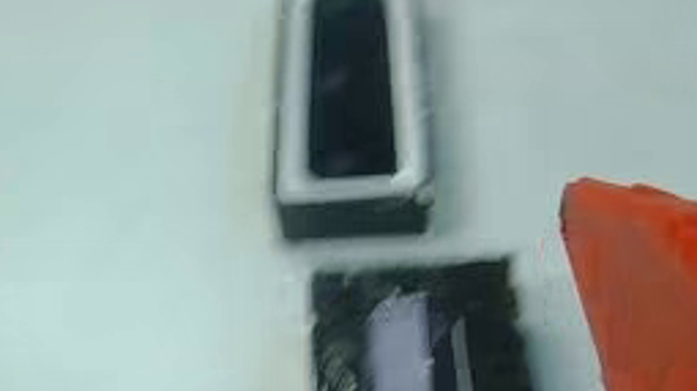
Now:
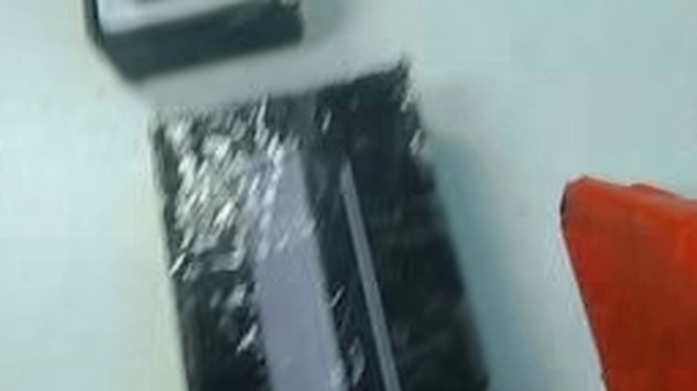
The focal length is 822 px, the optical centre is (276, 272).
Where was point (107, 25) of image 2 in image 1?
[283, 196]
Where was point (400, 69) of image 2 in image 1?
[506, 260]
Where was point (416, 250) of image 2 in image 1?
out of view
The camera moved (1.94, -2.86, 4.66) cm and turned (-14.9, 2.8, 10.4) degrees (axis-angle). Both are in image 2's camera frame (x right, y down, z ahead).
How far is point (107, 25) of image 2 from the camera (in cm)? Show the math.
In image 1: (283, 196)
Lens distortion: small
Without the rotation = (283, 196) rotated by (14.9, -2.8, -10.4) degrees = (207, -25)
Disparity in x = 207 - 107 = 100 px
Pixels from centre = 207 - 276 = -69 px
Depth = (focal length * move right - pixels from centre * move ahead) / disparity = (822 * 1.94 - (-69) * 4.66) / 100 = (1594.68 - (-321.54)) / 100 = 1916.22 / 100 = 19.2 cm
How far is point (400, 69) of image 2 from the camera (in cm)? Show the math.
In image 1: (506, 260)
Lens distortion: small
Without the rotation = (506, 260) rotated by (14.9, -2.8, -10.4) degrees = (447, 3)
Disparity in y = 3 - 69 = -66 px
Pixels from centre = 3 - 272 = -269 px
Depth = (focal length * move down - pixels from centre * move ahead) / disparity = (822 * (-2.86) - (-269) * 4.66) / (-66) = (-2350.92 - (-1253.54)) / (-66) = -1097.38 / (-66) = 16.6 cm
